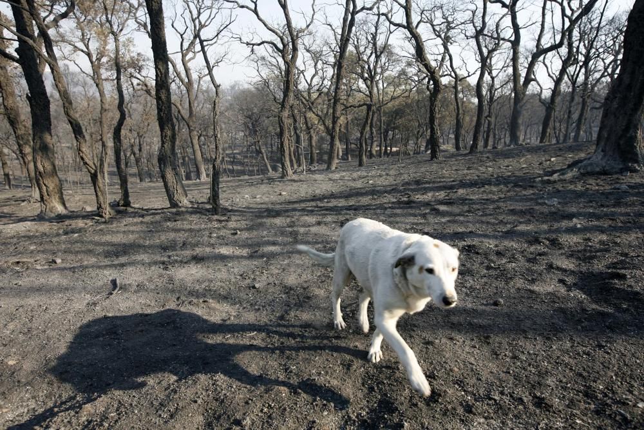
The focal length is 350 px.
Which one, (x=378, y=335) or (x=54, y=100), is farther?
(x=54, y=100)

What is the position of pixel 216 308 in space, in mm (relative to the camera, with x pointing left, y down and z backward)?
(1438, 1268, -4777)

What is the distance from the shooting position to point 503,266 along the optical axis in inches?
203

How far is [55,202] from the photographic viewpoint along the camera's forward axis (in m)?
9.88

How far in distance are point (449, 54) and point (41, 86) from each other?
81.8 feet

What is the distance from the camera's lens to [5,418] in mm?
2959

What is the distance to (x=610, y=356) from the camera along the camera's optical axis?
3146mm

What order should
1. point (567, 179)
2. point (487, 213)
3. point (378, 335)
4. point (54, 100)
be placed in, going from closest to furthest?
point (378, 335) → point (487, 213) → point (567, 179) → point (54, 100)

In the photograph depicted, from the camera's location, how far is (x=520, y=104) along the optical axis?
23500mm

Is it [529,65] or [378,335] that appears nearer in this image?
[378,335]

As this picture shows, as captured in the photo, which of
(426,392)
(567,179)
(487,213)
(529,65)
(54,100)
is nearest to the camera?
(426,392)

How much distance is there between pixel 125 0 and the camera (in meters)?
17.7

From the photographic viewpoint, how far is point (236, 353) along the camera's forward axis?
371 cm

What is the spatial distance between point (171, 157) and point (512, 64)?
21.7 metres

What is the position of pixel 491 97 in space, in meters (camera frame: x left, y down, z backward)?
(-15.08, -10.47, -31.27)

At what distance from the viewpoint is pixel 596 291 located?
418 centimetres

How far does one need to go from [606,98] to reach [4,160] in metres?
35.1

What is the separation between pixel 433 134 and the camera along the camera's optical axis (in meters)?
17.5

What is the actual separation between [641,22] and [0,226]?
16.3m

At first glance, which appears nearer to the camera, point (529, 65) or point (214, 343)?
point (214, 343)

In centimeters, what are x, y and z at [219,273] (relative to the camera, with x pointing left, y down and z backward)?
(174, 99, -598)

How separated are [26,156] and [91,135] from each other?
1702 cm

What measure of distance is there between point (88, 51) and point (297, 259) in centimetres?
2140
